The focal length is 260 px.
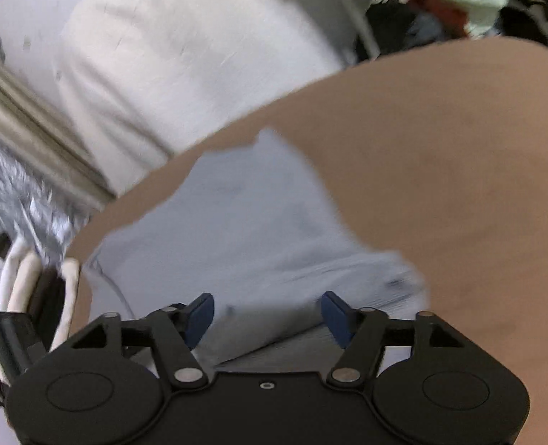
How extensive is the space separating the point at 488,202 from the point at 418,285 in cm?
7.8

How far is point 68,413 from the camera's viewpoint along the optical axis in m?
0.032

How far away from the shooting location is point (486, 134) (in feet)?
0.529

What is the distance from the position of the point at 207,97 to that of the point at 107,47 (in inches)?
12.81

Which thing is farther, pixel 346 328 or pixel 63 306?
pixel 63 306

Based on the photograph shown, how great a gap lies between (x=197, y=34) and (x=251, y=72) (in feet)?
0.555

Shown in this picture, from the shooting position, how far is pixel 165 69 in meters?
0.557

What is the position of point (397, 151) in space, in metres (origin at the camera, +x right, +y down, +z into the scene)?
(0.102, -0.060, 0.201)

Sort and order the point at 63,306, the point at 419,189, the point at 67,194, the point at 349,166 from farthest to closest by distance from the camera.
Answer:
the point at 67,194 → the point at 63,306 → the point at 349,166 → the point at 419,189

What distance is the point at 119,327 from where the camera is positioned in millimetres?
73

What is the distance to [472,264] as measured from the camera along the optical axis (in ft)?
0.406

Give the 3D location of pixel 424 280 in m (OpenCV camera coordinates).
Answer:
(0.087, 0.032, 0.136)

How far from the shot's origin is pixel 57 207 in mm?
958

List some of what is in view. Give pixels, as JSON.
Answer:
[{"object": "garment", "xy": [249, 222]}]

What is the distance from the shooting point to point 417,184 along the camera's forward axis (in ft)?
0.571

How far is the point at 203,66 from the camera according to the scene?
1.859 ft

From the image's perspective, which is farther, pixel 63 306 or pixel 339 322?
pixel 63 306

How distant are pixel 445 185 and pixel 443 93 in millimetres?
127
